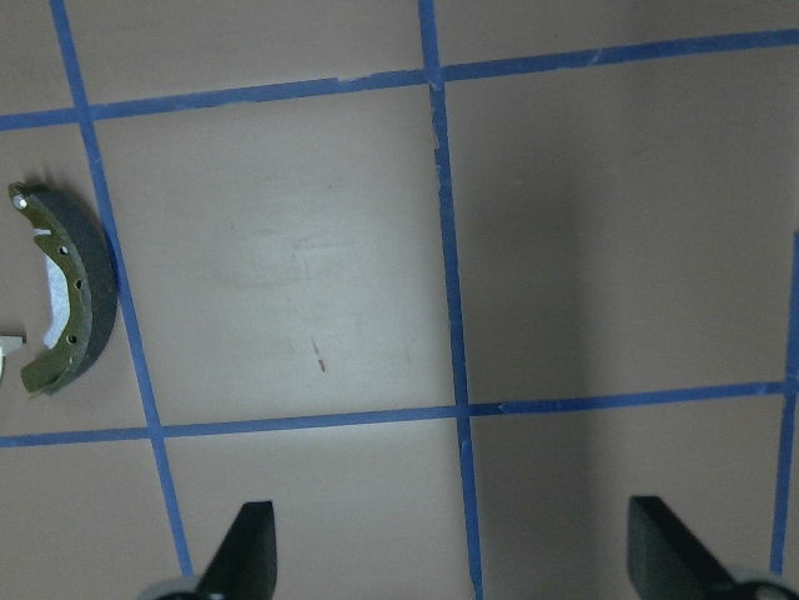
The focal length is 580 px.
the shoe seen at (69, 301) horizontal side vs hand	left
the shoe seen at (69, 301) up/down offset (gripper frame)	up by 2.9 cm
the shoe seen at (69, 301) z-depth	41.2 cm
